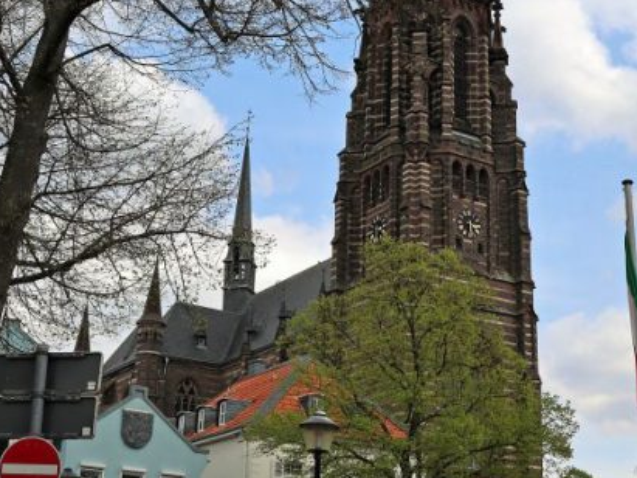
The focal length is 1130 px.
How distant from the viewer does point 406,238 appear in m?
71.5

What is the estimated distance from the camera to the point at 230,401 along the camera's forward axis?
4979cm

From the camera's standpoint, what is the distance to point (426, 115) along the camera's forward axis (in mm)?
76657

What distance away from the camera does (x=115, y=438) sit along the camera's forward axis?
1631 inches

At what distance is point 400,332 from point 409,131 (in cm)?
4129

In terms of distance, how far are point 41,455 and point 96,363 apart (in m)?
0.82

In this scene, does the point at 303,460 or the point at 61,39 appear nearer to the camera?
the point at 61,39

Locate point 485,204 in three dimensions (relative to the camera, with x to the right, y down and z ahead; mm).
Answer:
(11431, -2380, 76516)

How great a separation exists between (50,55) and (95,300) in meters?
3.33

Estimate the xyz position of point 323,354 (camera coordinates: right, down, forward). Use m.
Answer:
(0.18, 3.79, 37.43)

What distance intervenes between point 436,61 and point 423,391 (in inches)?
1916

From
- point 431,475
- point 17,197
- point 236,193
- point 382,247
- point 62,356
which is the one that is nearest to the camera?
point 62,356

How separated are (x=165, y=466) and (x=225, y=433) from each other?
4.63 meters

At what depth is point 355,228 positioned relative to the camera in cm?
7947

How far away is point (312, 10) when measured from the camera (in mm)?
11996

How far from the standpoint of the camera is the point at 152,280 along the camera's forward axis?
13.5 meters

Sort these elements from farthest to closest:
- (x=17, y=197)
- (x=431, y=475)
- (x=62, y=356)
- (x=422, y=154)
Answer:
(x=422, y=154)
(x=431, y=475)
(x=17, y=197)
(x=62, y=356)

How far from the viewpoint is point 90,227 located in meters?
13.7

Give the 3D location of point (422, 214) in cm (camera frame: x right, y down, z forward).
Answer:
(676, -156, 7303)

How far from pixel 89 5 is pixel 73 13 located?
25.6 inches

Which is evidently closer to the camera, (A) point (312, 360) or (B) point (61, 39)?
(B) point (61, 39)

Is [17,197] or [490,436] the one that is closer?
[17,197]

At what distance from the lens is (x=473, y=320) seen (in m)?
36.4
